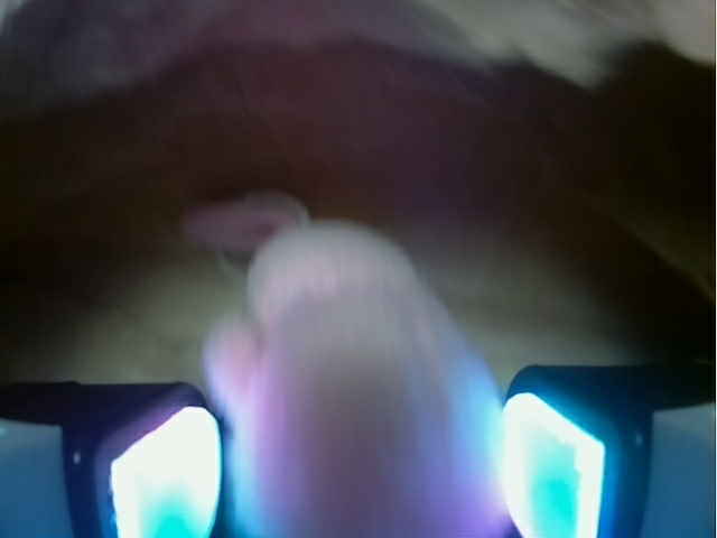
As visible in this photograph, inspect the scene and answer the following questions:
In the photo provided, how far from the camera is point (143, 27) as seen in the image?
0.455 ft

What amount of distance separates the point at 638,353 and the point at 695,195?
0.211ft

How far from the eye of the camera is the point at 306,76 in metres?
0.135

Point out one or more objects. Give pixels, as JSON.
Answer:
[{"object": "pink bunny", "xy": [347, 380]}]

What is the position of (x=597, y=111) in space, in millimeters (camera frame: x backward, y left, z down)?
(-127, -94, -59)

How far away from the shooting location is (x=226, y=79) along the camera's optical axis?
5.33 inches

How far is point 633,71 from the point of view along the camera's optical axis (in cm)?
12.8

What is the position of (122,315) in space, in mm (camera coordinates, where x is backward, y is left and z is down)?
(-110, 66, 13)

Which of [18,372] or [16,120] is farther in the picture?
[16,120]

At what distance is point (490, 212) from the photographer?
116 millimetres

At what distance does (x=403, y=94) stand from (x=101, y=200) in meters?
0.112

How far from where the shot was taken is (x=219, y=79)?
0.136 m

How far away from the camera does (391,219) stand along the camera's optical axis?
0.117 metres

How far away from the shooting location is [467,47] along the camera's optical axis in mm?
135

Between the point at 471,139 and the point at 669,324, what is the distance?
85mm

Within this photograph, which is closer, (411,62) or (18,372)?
(18,372)

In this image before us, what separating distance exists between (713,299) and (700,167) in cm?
5.0
